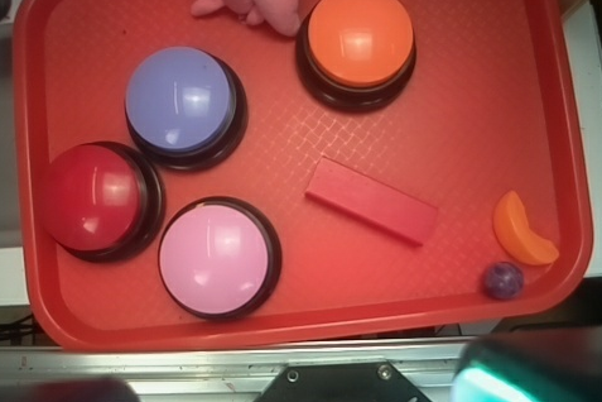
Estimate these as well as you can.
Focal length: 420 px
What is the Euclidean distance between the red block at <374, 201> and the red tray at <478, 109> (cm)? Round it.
11 centimeters.
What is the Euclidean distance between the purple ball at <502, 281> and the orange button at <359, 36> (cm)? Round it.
19 centimeters.
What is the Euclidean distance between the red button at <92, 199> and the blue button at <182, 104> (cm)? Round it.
9 centimeters.
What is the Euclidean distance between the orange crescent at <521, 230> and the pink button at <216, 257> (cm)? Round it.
22 centimeters.
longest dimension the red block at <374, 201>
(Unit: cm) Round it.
9 centimeters.
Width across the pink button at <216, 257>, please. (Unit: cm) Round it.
8 centimeters.
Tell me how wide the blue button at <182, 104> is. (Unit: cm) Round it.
7 centimeters.
